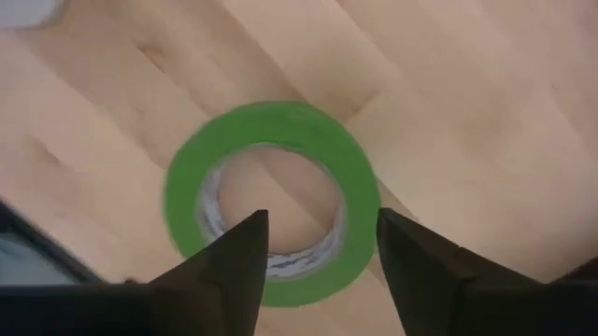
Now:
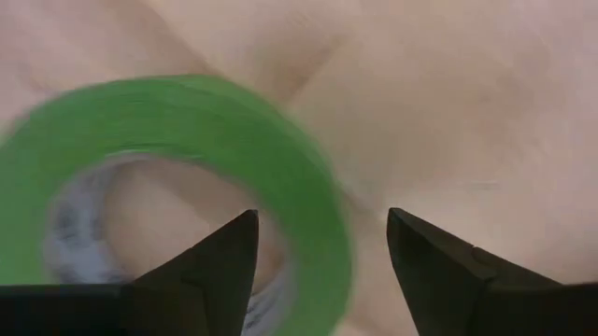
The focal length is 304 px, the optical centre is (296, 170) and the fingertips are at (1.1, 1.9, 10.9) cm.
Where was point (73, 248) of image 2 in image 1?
[208, 203]
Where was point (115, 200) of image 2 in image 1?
[230, 174]
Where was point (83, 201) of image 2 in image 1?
[217, 173]
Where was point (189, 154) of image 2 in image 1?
[296, 147]
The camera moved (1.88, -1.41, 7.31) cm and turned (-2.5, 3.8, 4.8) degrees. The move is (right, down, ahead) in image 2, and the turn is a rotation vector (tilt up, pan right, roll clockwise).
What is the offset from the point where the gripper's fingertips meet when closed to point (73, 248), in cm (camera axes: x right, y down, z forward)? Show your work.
Match in image 1: (208, 203)
Lens distortion: small
Without the rotation = (208, 203) rotated by (2.5, -3.8, -4.8) degrees = (189, 198)
Disparity in x = 189 - 73 = 116 px
Pixels from centre = 189 - 296 = -107 px
Depth = (focal length * move right - pixels from centre * move ahead) / disparity = (304 * 1.88 - (-107) * 7.31) / 116 = (571.52 - (-782.17)) / 116 = 1353.69 / 116 = 11.7 cm
Right of the camera = (x - centre x) * depth / focal length = (73 - 296) * 11.7 / 304 = -8.6 cm
Down from the camera = (y - centre y) * depth / focal length = (248 - 170) * 11.7 / 304 = 3.0 cm
Offset = (right, down, depth) - fingertips = (-8.6, 3.0, 11.7) - (1.1, 1.9, 10.9) = (-9.7, 1.1, 0.8) cm
Would closing now pinch that exact spot? no
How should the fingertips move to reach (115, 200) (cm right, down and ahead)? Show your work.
Match in image 1: (230, 174)
Lens distortion: small
Without the rotation = (230, 174) rotated by (2.5, -3.8, -4.8) degrees = (209, 167)
Disparity in x = 209 - 115 = 94 px
Pixels from centre = 209 - 296 = -87 px
Depth = (focal length * move right - pixels from centre * move ahead) / disparity = (304 * 1.88 - (-87) * 7.31) / 94 = (571.52 - (-635.97)) / 94 = 1207.49 / 94 = 12.8 cm
Right of the camera = (x - centre x) * depth / focal length = (115 - 296) * 12.8 / 304 = -7.6 cm
Down from the camera = (y - centre y) * depth / focal length = (200 - 170) * 12.8 / 304 = 1.3 cm
Offset = (right, down, depth) - fingertips = (-7.6, 1.3, 12.8) - (1.1, 1.9, 10.9) = (-8.7, -0.6, 1.9) cm
Would closing now pinch that exact spot? no
